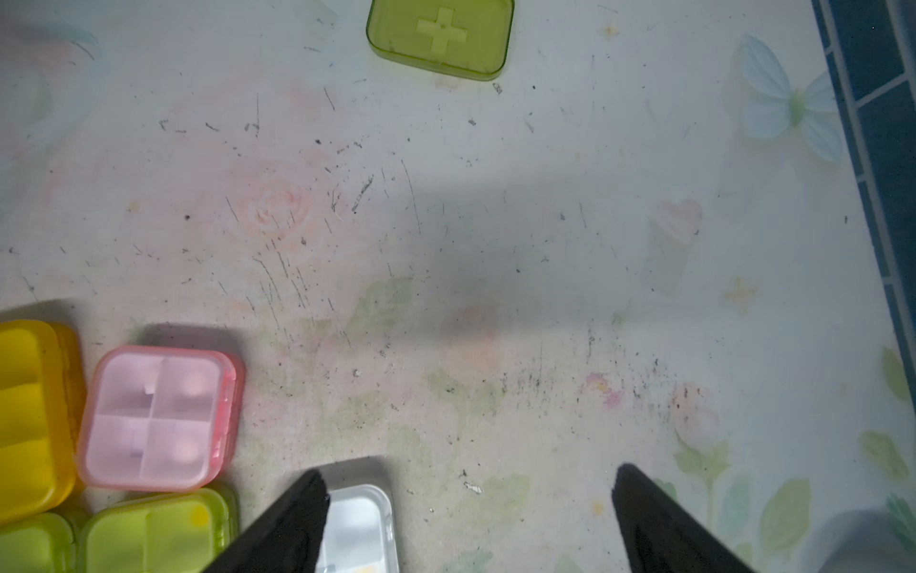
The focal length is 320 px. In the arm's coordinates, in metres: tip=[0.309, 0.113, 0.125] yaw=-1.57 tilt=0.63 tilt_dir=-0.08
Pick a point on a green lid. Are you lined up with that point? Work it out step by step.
Green lid: at (441, 37)
Spot straight below the gripper: (451, 409)
Gap right in the picture ≈ -0.012 m
Gap up in the picture ≈ 0.249 m
Picture right, in the arm's axes = (cos(yaw), sin(yaw)) = (cos(-1.57), sin(-1.57)) = (0.001, -1.000)
Picture up, in the arm's axes = (-sin(yaw), cos(yaw)) = (1.000, 0.001)
Move = gap right × picture right + gap up × picture up = -0.012 × (0.001, -1.000) + 0.249 × (1.000, 0.001) = (0.249, 0.012) m
New position = tip + move = (0.309, 0.113) + (0.249, 0.012) = (0.558, 0.125) m
Length of the move = √(0.249² + 0.012²) = 0.249 m
Lined up (within 0.02 m)? 0.249 ≥ 0.02, so no
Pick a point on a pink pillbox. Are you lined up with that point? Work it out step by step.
Pink pillbox: at (156, 416)
Spot straight below the gripper: (451, 409)
Gap right in the picture ≈ -0.166 m
Gap up in the picture ≈ 0.000 m
Picture right, in the arm's axes = (cos(yaw), sin(yaw)) = (cos(-1.57), sin(-1.57)) = (0.001, -1.000)
Picture up, in the arm's axes = (-sin(yaw), cos(yaw)) = (1.000, 0.001)
Move = gap right × picture right + gap up × picture up = -0.166 × (0.001, -1.000) + 0.000 × (1.000, 0.001) = (0.000, 0.166) m
New position = tip + move = (0.309, 0.113) + (0.000, 0.166) = (0.309, 0.279) m
Length of the move = √(0.000² + 0.166²) = 0.166 m
Lined up (within 0.02 m)? 0.166 ≥ 0.02, so no
